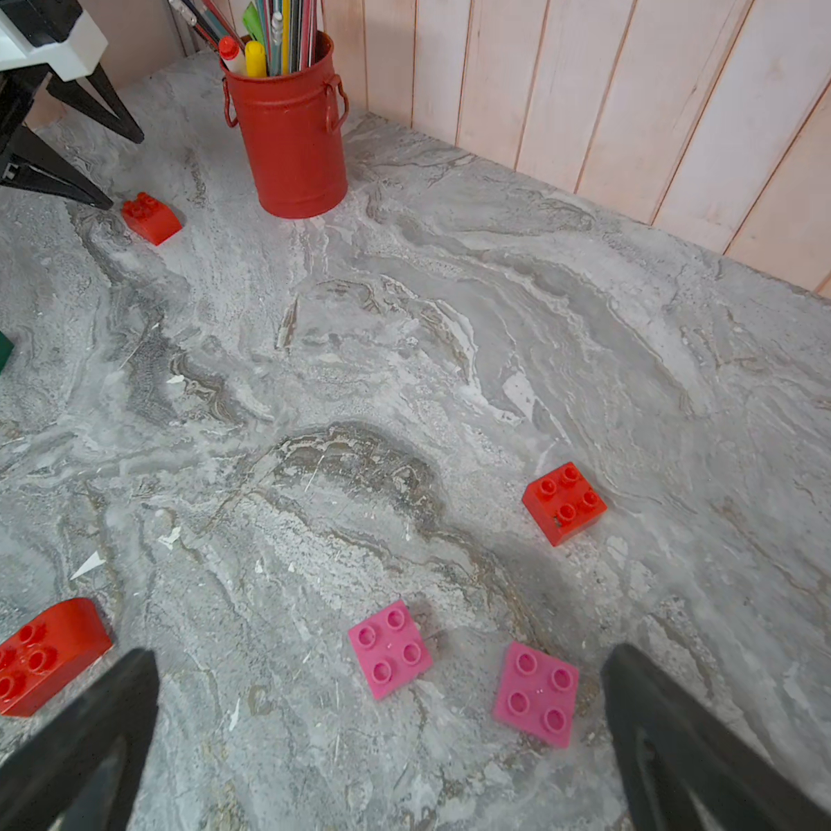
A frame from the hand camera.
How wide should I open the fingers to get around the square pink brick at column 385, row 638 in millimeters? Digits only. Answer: 32
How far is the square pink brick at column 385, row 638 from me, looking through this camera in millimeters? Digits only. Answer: 233
